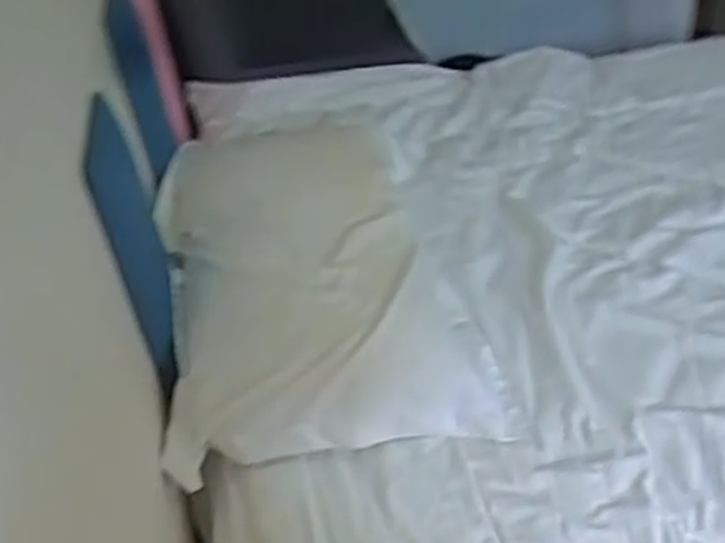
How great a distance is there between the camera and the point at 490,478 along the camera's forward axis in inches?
43.44

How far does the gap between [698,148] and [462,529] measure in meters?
0.954

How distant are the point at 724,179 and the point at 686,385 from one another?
53.6 centimetres

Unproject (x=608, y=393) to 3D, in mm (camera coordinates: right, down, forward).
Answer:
(319, 158, 1170)

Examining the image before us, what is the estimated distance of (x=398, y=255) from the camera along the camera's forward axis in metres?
1.319

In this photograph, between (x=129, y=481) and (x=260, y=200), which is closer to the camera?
(x=129, y=481)

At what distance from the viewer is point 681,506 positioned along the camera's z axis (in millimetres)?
1053

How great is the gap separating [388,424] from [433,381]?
0.301 feet

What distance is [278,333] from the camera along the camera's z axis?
118.1 cm

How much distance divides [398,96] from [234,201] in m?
0.639

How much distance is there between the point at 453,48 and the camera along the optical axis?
2425 millimetres

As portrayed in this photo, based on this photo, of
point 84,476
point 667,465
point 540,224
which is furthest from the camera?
point 540,224

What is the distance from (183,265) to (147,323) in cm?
12.8

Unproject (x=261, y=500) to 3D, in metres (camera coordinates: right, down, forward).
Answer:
(-0.120, 0.274, 1.097)

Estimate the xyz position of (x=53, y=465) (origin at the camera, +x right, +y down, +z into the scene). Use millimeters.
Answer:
(-320, 202, 966)

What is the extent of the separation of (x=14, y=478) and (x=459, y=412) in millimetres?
531

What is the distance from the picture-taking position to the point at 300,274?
1206 millimetres

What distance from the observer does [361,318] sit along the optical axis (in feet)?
3.988

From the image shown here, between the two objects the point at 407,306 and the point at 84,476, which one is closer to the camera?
the point at 84,476

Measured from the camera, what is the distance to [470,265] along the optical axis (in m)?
1.400

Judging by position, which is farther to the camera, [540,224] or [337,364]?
[540,224]

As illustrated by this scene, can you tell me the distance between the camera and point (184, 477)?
3.607 feet

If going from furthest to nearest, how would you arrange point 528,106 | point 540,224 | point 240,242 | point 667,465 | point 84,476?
point 528,106 → point 540,224 → point 240,242 → point 667,465 → point 84,476
